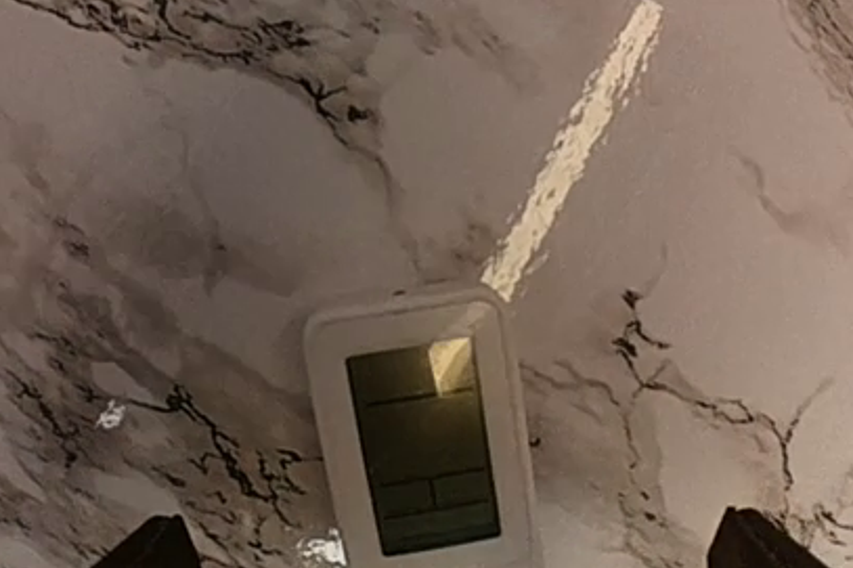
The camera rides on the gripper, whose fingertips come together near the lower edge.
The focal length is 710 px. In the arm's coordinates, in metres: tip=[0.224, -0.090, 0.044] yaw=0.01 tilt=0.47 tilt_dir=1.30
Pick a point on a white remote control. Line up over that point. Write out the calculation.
White remote control: pixel (413, 372)
Where the gripper would land: (437, 501)
Error right in the image ≈ -0.003 m
Error up in the image ≈ 0.024 m
Image right, in the arm's axes = (cos(yaw), sin(yaw)) = (cos(0.01), sin(0.01)) = (1.000, 0.010)
Image up, in the arm's axes = (-sin(yaw), cos(yaw)) = (-0.010, 1.000)
Move = error right · image right + error up · image up = -0.003 · (1.000, 0.010) + 0.024 · (-0.010, 1.000) = (-0.003, 0.024) m
New position = tip + move = (0.224, -0.090) + (-0.003, 0.024) = (0.221, -0.066) m
Length of the move = √((-0.003)² + 0.024²) = 0.024 m
Lined up to begin with (within 0.02 m)? 0.024 ≥ 0.02, so no
